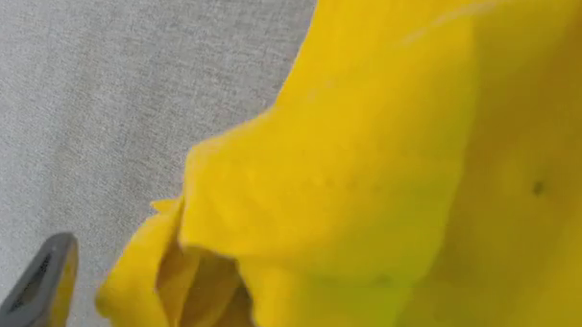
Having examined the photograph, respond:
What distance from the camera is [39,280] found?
81 mm

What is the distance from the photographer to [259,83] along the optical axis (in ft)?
0.55

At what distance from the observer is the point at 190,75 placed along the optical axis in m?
0.19

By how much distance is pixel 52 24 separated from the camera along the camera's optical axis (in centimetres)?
27.2

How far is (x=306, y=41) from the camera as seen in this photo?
14.6cm

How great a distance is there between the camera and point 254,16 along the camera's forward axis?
0.580 feet

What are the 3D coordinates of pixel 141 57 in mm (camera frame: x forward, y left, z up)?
(212, 67, 49)

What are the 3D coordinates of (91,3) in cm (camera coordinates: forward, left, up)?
(24.9, 10.6, 8.8)

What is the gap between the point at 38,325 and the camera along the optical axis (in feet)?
0.23

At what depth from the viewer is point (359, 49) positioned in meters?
0.14

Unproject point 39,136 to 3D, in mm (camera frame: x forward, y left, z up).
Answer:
(251, 142, 18)

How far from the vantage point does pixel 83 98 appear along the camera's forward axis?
232 mm
